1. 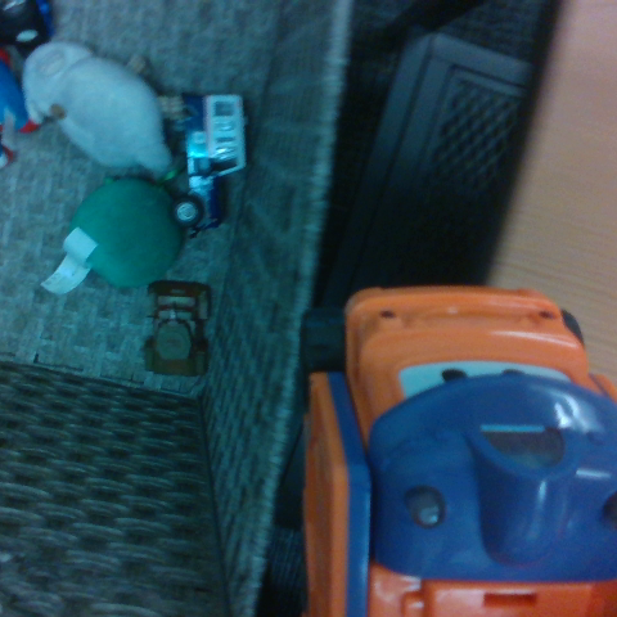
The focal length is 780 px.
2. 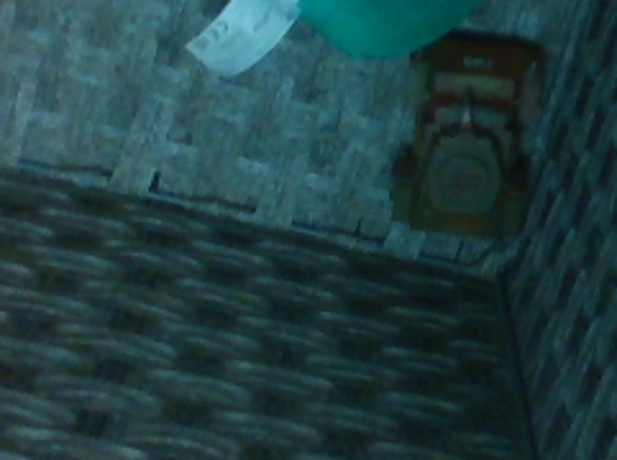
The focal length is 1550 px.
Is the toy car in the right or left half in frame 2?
right
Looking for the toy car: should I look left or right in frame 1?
left
